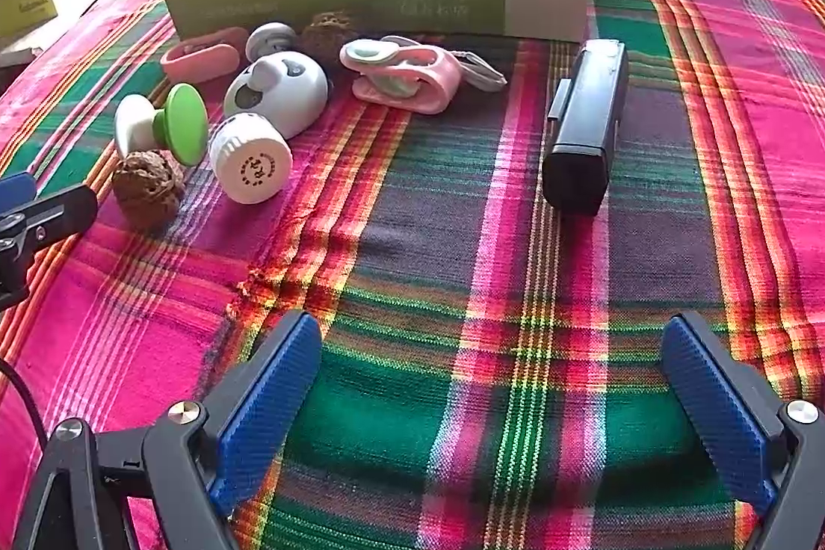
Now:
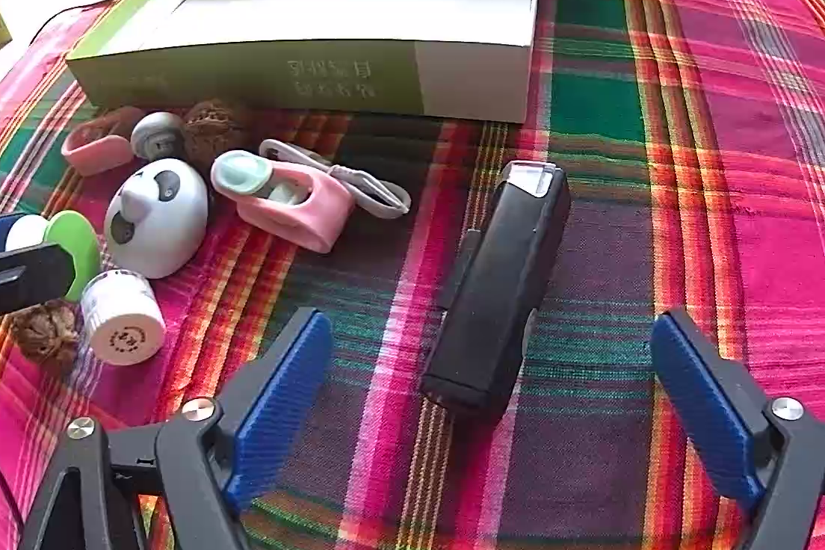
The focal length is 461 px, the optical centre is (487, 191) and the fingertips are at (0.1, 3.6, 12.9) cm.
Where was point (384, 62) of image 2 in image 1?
out of view
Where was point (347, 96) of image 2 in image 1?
[445, 16]
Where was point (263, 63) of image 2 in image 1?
out of view
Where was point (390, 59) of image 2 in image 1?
out of view
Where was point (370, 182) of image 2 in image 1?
[476, 62]
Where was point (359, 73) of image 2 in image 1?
out of view
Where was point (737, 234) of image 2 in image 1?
[749, 114]
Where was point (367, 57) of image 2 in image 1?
out of view
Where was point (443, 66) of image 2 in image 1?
out of view
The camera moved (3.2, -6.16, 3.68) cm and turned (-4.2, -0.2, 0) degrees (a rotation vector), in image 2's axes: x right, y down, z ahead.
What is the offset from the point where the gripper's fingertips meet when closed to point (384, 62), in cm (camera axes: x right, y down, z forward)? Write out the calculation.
Match in image 1: out of view, so can't triangulate
Estimated depth ≈ 15.0 cm
Right of the camera ≈ -3.5 cm
Down from the camera ≈ -4.4 cm
From the fingertips = (right, down, depth) − fingertips = (-3.5, -4.4, 15.0) − (0.1, 3.6, 12.9) = (-3.6, -8.0, 2.1) cm
Between the fingers? no
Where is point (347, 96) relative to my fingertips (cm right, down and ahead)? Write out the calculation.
Match in image 1: (445, 16)
Lens distortion: small
Corrected for the turn = (445, 16) rotated by (4.2, 0.2, 0) degrees = (445, -24)
Disparity in y = -24 − 96 = -120 px
Pixels from centre = -24 − 191 = -215 px
Depth = (focal length × move down − pixels from centre × move ahead) ÷ disparity = (461 × (-6.16) − (-215) × 3.68) ÷ (-120) = (-2839.76 − (-791.2)) ÷ (-120) = -2048.56 ÷ (-120) = 17.1 cm
Right of the camera ≈ -5.4 cm
Down from the camera ≈ -3.7 cm
From the fingertips = (right, down, depth) − fingertips = (-5.4, -3.7, 17.1) − (0.1, 3.6, 12.9) = (-5.5, -7.3, 4.2) cm
Between the fingers? no
